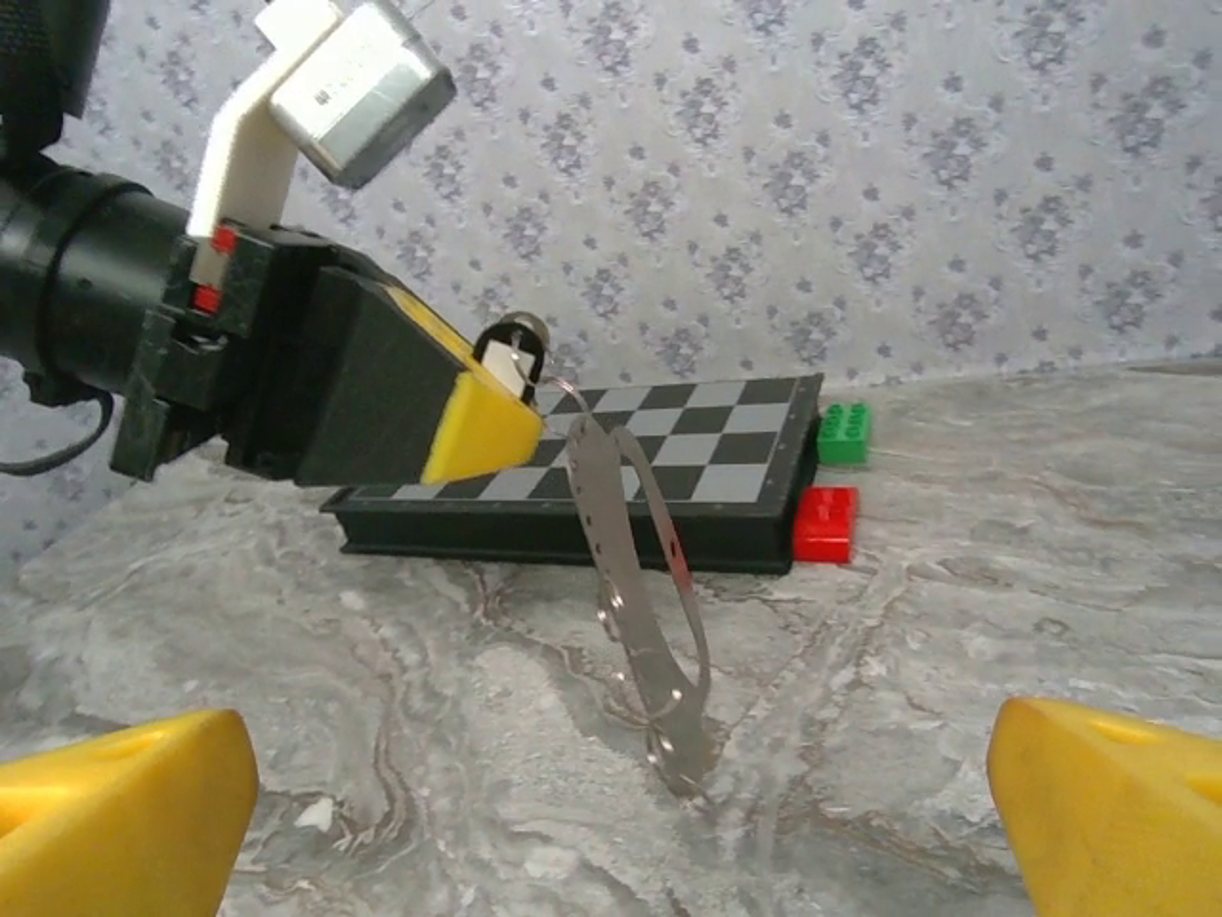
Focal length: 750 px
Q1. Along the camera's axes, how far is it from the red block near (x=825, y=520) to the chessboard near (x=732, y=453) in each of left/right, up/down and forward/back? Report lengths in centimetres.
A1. Left by 4.8 centimeters / up by 4.0 centimeters / forward by 4.9 centimeters.

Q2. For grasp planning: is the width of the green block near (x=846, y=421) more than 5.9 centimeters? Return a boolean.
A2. False

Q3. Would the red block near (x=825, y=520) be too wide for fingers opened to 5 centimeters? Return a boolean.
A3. False

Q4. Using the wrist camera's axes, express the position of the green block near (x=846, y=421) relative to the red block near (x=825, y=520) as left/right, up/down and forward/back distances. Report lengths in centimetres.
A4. Right by 4.0 centimeters / up by 6.4 centimeters / forward by 8.9 centimeters.

